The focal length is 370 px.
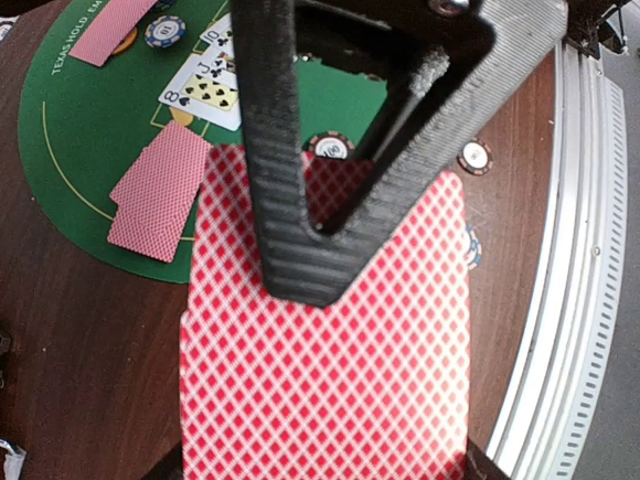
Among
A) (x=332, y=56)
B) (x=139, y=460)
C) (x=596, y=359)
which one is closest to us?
(x=332, y=56)

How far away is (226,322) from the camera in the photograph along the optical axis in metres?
0.073

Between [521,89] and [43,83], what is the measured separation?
1.773 feet

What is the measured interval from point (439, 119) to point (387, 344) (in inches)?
1.82

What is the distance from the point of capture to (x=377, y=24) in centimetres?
9.0

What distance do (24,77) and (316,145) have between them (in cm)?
35.8

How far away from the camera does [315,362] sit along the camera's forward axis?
7.3 centimetres

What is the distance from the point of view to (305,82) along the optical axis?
0.333m

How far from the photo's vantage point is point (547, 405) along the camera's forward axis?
291mm

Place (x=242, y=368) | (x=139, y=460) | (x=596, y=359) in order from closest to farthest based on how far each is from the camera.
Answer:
(x=242, y=368) < (x=139, y=460) < (x=596, y=359)

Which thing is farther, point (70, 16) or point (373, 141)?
point (70, 16)

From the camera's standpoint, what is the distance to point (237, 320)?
2.90 inches

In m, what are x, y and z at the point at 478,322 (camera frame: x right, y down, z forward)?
(0.141, 0.072, 0.304)

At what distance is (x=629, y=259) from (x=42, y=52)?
734mm

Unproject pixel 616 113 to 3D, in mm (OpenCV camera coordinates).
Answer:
(404, -180, 378)

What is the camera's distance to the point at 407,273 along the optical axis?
80 millimetres

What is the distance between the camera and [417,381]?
74 mm

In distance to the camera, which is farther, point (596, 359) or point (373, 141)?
point (596, 359)

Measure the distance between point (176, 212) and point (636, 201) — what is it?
0.519 meters

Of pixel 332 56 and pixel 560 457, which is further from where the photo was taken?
pixel 560 457

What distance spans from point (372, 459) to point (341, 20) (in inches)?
4.23

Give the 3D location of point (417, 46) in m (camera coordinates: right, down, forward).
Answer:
(0.027, -0.055, 0.093)

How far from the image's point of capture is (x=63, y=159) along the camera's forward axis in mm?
296
